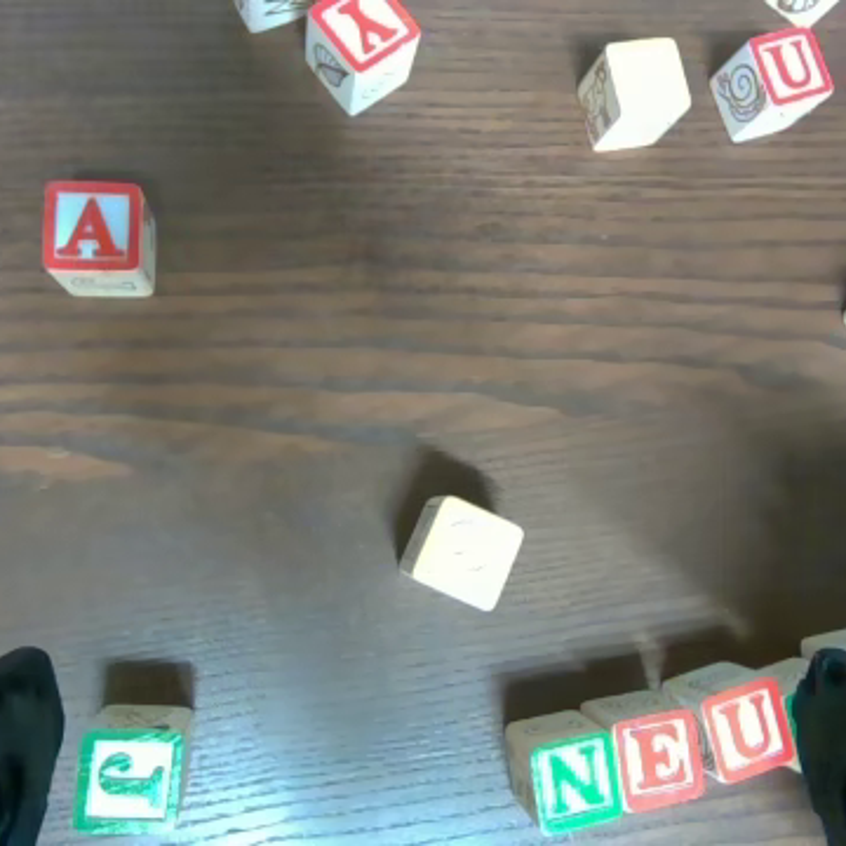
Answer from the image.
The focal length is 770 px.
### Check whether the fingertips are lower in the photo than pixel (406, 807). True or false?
false

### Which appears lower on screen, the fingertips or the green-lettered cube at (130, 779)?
the green-lettered cube at (130, 779)

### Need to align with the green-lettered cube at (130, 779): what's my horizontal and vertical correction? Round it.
left: 9 centimeters, down: 13 centimeters

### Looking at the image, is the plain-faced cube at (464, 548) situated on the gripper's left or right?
right

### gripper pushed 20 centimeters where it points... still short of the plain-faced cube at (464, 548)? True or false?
false

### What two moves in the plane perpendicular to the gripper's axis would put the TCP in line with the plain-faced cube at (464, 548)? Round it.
right: 1 centimeter, down: 8 centimeters

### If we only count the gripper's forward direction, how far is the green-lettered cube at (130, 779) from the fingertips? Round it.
approx. 9 centimeters

